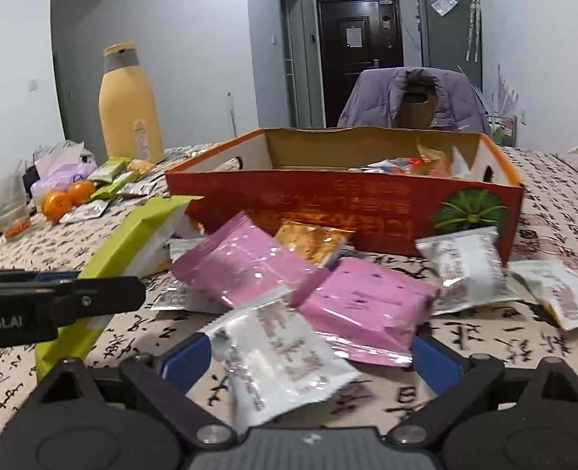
Operator: Who's closer to the camera, the spot at pixel (512, 10) or the pink packet at (366, 311)? Answer in JSON.
Robot: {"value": "pink packet at (366, 311)"}
Operator: Verify: the white foil packet at (277, 365) has smaller depth from the camera than the small orange-gold packet at (313, 242). Answer in JSON.
Robot: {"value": true}
Operator: What's the distance to the spot at pixel (79, 109) from the camera position (cm)? A rough figure will do. Answer in JSON.
Robot: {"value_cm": 329}
Operator: Out of the purple jacket at (374, 100) and the tall yellow bottle at (131, 109), which is closer in? Answer in JSON.
Robot: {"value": "tall yellow bottle"}
Operator: Ranking the spot at pixel (362, 140) and the spot at pixel (241, 393) by distance from the camera, which comes out farther? Answer in JSON.
Robot: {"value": "spot at pixel (362, 140)"}
Operator: Give me the depth of the spot at pixel (205, 19). Use cm. A rough figure will do. Answer in JSON.
Robot: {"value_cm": 246}
Operator: Depth estimate for the spot at pixel (212, 52), please. Use cm. A rough figure will do. Answer in JSON.
Robot: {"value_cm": 259}
